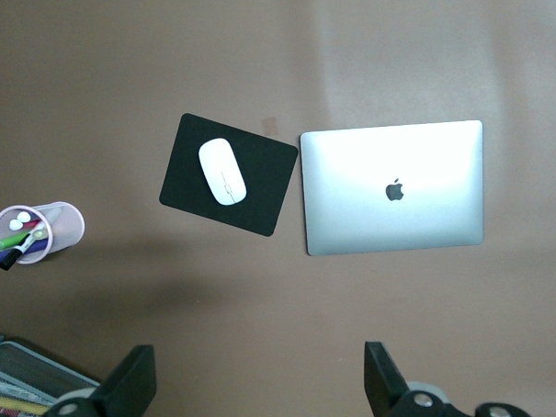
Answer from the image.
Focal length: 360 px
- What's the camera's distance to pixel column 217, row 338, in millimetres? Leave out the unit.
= 649
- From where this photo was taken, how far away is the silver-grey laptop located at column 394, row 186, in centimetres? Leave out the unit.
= 60.0
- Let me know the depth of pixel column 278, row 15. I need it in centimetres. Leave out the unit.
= 58.5
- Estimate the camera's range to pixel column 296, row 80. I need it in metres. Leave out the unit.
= 0.595
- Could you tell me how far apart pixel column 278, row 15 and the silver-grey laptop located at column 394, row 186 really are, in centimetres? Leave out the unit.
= 34.2
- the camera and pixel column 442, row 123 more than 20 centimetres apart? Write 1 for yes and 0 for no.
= 1
